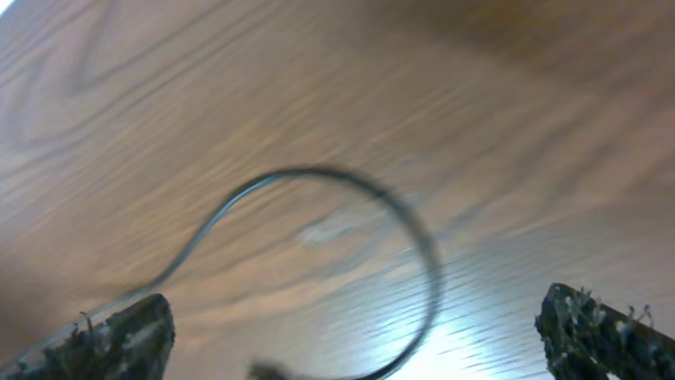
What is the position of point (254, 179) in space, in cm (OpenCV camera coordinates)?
(-5.9, -0.7, 26.7)

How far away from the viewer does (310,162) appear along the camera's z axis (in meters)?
0.249

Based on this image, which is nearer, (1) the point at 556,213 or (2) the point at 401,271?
(1) the point at 556,213

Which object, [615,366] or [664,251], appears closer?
[615,366]

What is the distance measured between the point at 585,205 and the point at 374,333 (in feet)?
0.480

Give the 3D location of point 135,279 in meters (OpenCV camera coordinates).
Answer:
(-0.174, 0.077, 0.320)

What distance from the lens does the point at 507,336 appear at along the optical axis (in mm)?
211

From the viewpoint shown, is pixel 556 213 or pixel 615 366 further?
pixel 556 213

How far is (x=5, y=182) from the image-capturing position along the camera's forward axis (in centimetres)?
37.5

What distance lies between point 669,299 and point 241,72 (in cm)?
28.5

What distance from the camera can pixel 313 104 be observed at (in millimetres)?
245

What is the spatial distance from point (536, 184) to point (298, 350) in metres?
0.192

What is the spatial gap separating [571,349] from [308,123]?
0.646ft

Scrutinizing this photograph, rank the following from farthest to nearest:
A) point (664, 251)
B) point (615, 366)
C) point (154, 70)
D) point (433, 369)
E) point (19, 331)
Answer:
point (19, 331) > point (154, 70) > point (433, 369) > point (664, 251) > point (615, 366)

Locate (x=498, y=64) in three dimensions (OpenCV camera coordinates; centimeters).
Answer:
(8.9, -6.9, 20.2)

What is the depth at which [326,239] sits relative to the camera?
0.250m

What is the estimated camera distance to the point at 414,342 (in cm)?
23.3

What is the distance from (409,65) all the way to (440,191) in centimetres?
7.7

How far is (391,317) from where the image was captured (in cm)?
23.7

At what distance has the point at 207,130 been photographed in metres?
0.278

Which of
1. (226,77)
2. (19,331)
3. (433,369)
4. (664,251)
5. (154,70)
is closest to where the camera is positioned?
(664,251)

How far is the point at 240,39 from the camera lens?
0.261 metres
